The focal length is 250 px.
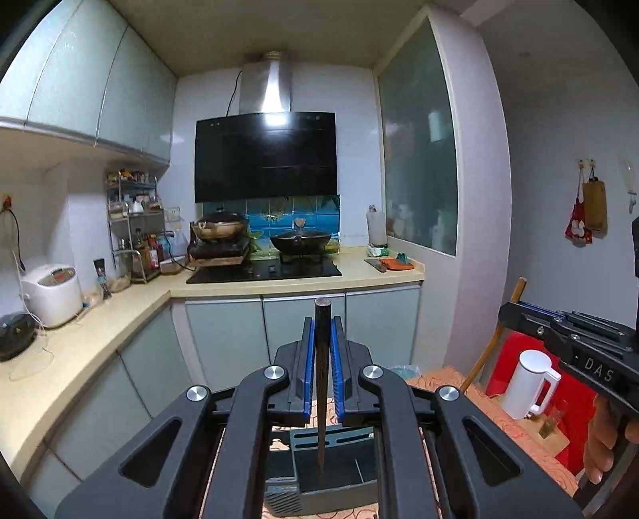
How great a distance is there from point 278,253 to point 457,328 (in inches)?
42.24

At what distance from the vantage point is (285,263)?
1.319 meters

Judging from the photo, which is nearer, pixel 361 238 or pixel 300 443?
pixel 300 443

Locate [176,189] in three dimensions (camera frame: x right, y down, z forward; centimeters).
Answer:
(-92.2, -48.7, 135.0)

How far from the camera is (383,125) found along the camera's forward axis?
1401mm

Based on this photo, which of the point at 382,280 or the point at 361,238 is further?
the point at 361,238

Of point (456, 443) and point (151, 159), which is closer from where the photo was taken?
point (456, 443)

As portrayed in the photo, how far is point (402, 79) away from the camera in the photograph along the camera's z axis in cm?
102.1

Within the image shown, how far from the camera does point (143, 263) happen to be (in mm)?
1026

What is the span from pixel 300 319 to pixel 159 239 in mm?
993

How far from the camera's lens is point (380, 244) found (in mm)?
1512

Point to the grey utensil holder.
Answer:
(336, 495)

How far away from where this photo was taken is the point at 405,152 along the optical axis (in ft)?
3.869

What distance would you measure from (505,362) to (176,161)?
205.2 cm

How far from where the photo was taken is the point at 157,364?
0.771 meters

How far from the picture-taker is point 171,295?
956 millimetres

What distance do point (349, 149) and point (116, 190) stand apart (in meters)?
1.399

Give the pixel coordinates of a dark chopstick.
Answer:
[322,379]

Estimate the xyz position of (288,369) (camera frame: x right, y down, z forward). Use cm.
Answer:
(-1.1, 3.7, 8.3)
